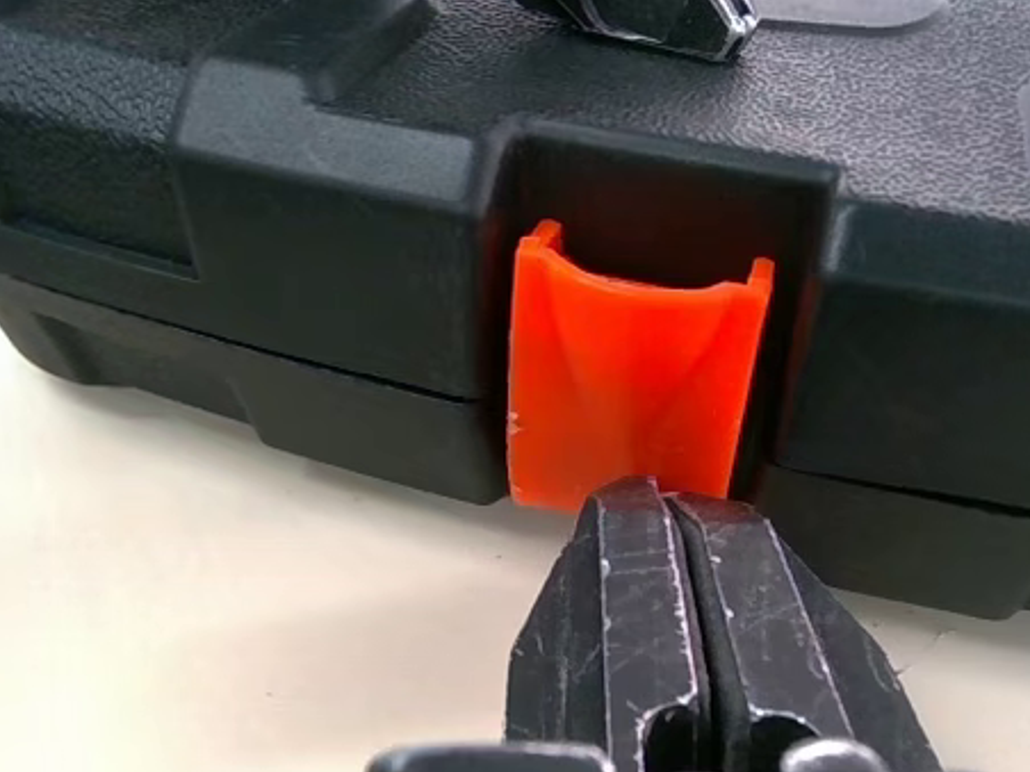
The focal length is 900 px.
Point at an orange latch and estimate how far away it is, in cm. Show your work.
Pixel: (639, 360)
Endpoints: (508, 357), (749, 399)
Span in pixels = √((749 - 508)² + (399 - 357)²) = 245 px
Actual span ≈ 2.7 cm
Distance = focal length × actual span / span in pixels = 900 × 2.7 / 245 = 9.9 cm
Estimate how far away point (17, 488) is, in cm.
15.1
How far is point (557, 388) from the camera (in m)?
0.100
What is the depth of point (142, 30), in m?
0.109
